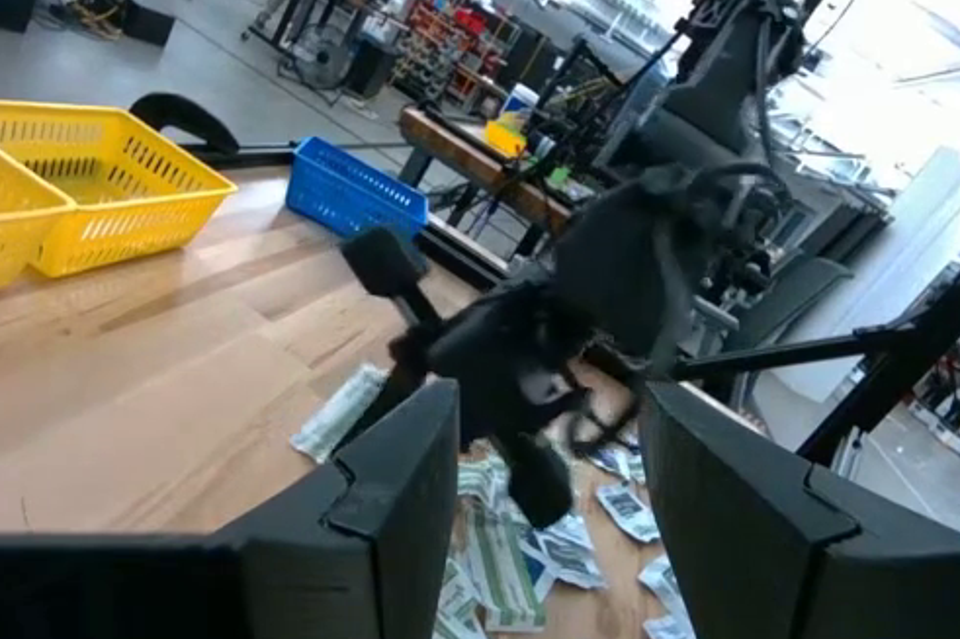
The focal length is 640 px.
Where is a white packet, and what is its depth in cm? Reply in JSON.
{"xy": [630, 514], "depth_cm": 49.3}
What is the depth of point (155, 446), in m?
0.302
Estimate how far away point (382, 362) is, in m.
0.490
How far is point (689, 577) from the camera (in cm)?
8.4
